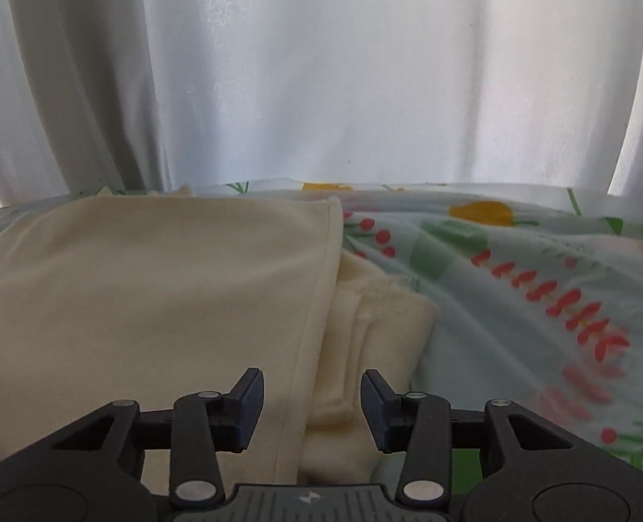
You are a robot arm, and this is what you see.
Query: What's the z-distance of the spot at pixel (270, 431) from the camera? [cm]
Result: 15.8
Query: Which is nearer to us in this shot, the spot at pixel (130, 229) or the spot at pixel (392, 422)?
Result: spot at pixel (392, 422)
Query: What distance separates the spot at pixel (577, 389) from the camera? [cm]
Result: 17.4
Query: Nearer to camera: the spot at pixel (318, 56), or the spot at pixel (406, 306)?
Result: spot at pixel (406, 306)
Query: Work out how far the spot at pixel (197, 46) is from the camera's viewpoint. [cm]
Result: 32.1
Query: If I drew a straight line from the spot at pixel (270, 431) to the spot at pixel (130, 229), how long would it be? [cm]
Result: 23.7
